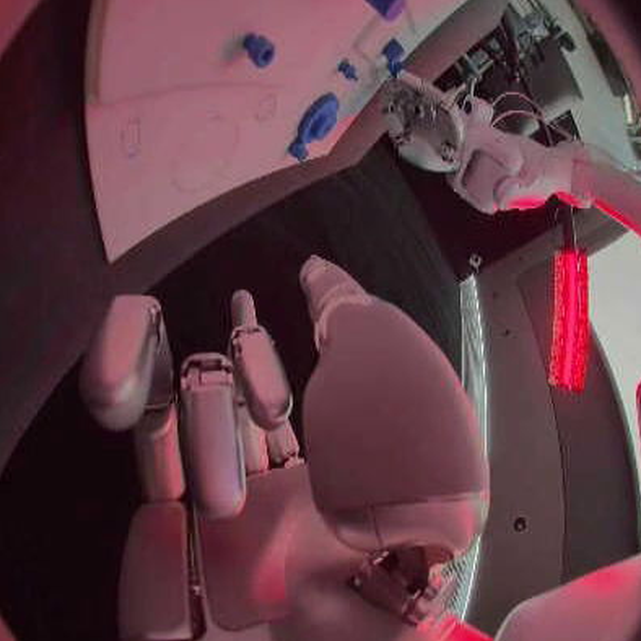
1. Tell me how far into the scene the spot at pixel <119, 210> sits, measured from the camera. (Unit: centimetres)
approximately 10.3 cm
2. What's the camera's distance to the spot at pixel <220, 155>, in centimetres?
approximately 16.0 cm
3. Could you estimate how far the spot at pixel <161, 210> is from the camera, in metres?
approximately 0.146 m
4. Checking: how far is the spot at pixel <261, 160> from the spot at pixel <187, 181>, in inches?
approximately 4.0 in
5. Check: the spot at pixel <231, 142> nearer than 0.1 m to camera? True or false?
false
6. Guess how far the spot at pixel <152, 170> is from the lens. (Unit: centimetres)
approximately 10.8 cm
